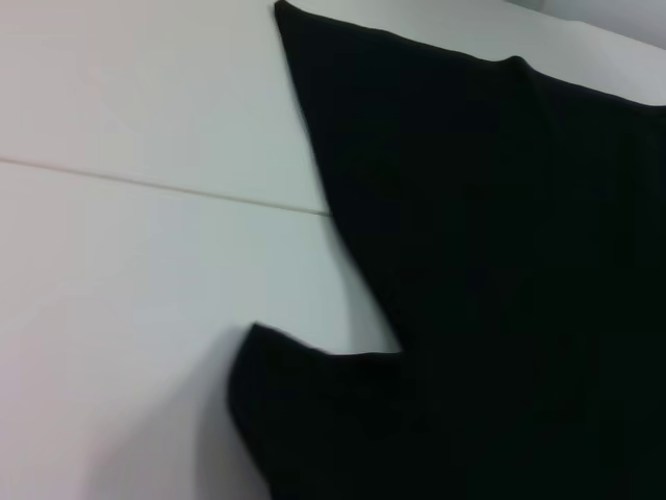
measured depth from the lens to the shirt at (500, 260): 415 mm
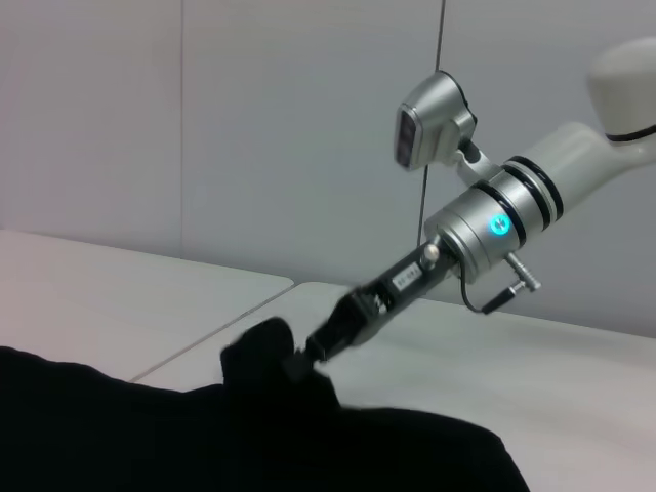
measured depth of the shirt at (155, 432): 463 mm
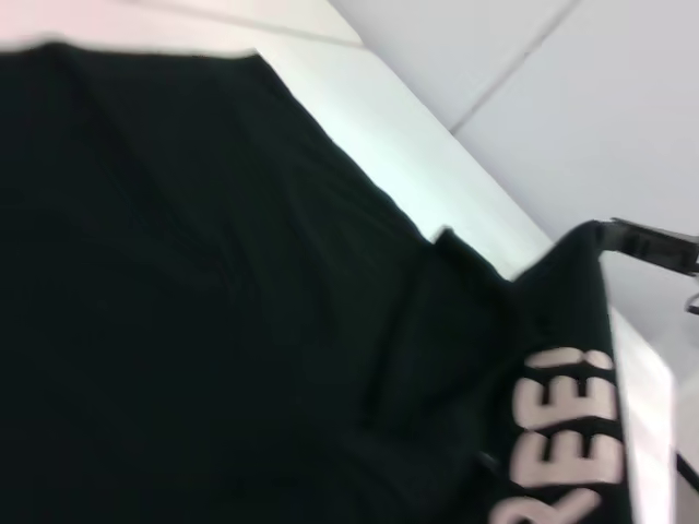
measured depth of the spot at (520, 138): 904 mm
